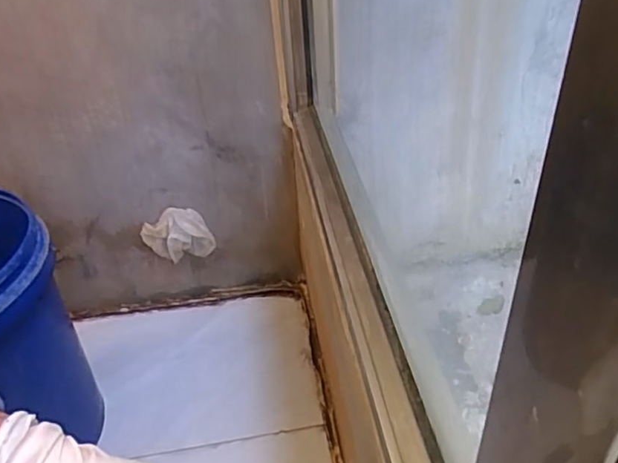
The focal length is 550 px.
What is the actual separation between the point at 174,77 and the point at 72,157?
21.9cm

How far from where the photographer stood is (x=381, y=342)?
47.5cm

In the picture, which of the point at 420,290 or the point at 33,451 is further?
the point at 420,290

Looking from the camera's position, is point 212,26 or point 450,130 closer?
point 212,26

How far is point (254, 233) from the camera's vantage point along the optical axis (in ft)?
3.33

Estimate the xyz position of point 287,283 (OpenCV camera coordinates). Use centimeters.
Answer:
(-4.0, 10.1, 107.2)

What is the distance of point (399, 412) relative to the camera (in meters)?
0.42

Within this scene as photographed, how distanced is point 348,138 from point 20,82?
20.41 inches

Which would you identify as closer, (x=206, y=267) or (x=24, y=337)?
(x=24, y=337)

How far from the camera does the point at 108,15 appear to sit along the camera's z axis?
2.530 feet

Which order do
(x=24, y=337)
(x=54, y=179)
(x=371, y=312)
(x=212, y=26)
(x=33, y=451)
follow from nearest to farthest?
(x=33, y=451)
(x=371, y=312)
(x=24, y=337)
(x=212, y=26)
(x=54, y=179)

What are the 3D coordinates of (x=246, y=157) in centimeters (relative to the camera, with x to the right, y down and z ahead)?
(-10.5, -12.6, 93.2)

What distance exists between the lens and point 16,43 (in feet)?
2.56

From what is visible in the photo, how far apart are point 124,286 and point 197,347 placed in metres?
0.19

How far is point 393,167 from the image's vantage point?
1.02m

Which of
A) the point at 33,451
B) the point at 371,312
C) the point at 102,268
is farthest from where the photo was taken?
the point at 102,268

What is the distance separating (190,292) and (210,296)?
0.04 meters

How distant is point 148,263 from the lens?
3.328 feet

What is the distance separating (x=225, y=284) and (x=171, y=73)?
1.358ft

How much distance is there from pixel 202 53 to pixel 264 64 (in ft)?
0.31

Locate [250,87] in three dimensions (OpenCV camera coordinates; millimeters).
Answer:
(-91, -226, 860)

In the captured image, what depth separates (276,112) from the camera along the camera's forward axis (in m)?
0.89

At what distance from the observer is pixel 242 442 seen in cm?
83.0
